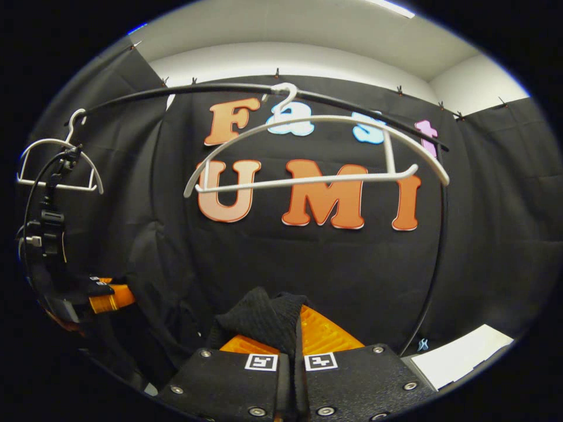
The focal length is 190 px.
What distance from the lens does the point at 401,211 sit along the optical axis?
2.717 ft

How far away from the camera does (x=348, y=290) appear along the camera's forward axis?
838 millimetres

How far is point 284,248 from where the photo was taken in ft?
2.892

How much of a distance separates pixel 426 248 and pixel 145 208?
4.992 ft

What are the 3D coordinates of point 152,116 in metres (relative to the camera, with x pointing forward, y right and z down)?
(0.781, -0.773, -0.639)

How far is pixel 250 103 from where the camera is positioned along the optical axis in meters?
0.859

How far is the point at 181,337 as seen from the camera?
29.83 inches

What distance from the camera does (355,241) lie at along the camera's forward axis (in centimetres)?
85.0

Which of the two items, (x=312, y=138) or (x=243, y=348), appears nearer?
(x=243, y=348)

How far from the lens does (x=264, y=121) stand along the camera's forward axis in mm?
859

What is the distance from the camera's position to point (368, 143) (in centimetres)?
83.1

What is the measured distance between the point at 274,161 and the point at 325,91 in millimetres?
575

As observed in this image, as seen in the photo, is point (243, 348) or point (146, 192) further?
point (146, 192)

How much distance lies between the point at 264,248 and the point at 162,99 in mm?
1229

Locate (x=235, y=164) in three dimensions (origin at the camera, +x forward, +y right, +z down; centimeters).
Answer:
(85.7, -22.1, -25.4)

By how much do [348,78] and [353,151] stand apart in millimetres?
650
